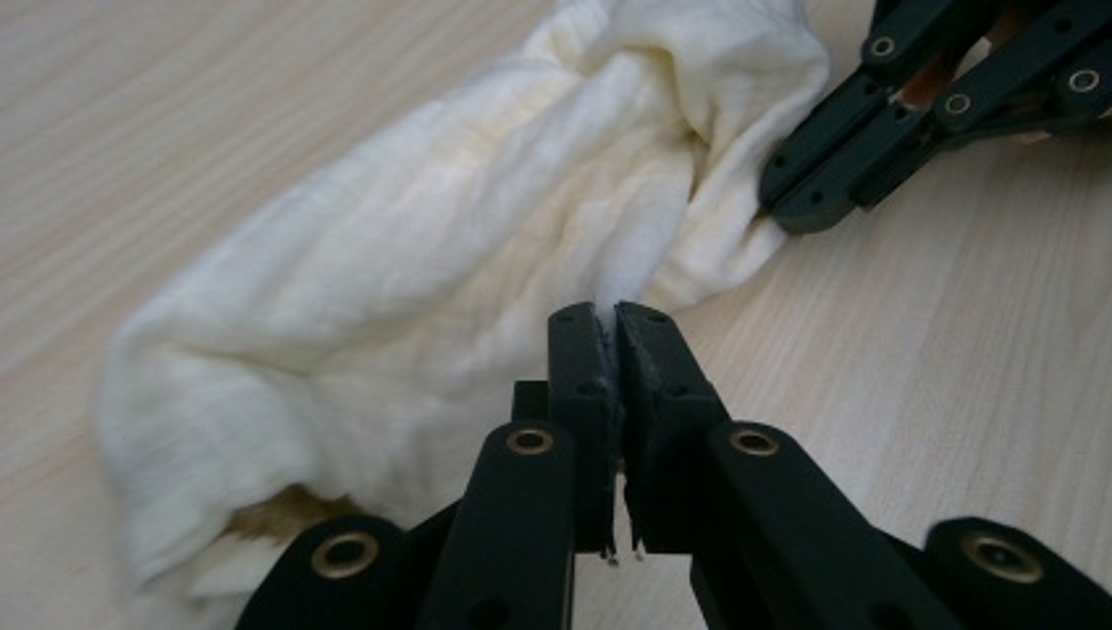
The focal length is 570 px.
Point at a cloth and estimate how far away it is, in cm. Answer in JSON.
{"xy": [434, 263], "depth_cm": 12.6}
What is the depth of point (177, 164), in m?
0.167
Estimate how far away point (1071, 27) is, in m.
0.124
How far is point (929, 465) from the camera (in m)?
0.147
